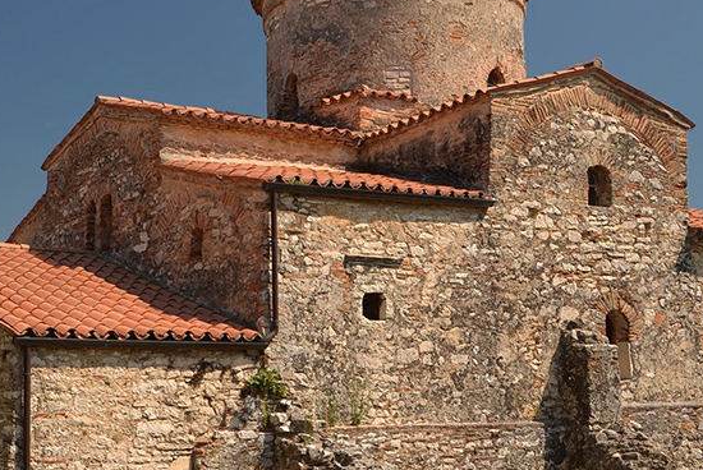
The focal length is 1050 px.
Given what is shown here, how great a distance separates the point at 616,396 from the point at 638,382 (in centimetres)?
123

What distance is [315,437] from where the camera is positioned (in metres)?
13.3

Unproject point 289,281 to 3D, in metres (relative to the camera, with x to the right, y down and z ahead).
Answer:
(-0.82, 0.61, 13.75)

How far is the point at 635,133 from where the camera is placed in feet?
56.9

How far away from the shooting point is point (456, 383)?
14.9 meters

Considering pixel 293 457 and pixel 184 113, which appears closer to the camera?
pixel 293 457

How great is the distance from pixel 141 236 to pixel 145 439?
14.0ft

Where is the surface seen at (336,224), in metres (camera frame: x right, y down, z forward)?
(-0.21, -0.15, 14.24)

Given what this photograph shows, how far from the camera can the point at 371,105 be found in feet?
60.8

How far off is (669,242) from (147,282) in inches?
323

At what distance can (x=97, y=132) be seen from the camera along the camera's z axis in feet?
55.9

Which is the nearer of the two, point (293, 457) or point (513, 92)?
point (293, 457)

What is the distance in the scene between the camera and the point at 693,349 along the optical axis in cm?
1716

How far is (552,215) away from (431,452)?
4391 mm

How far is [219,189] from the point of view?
14.5m

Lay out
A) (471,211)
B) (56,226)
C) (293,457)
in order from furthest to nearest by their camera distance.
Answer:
(56,226) > (471,211) > (293,457)

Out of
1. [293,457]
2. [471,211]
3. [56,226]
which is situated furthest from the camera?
[56,226]

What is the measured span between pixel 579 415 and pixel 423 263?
10.2 ft

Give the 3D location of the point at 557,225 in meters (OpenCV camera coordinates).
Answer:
(3.06, -0.15, 16.29)

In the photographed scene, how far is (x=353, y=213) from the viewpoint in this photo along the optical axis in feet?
47.3

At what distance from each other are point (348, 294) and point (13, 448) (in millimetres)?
4818

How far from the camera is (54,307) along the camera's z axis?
13101 millimetres

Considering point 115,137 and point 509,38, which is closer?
point 115,137
